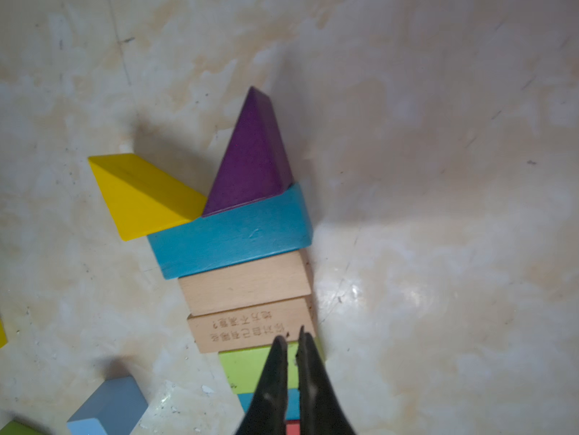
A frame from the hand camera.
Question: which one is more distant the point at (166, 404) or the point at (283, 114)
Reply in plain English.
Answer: My answer is the point at (166, 404).

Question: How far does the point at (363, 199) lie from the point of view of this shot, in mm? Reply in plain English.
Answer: Its depth is about 128 mm.

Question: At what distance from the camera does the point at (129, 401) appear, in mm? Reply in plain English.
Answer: It's about 187 mm away.

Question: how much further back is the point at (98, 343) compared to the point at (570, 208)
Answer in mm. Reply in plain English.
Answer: About 79 mm.

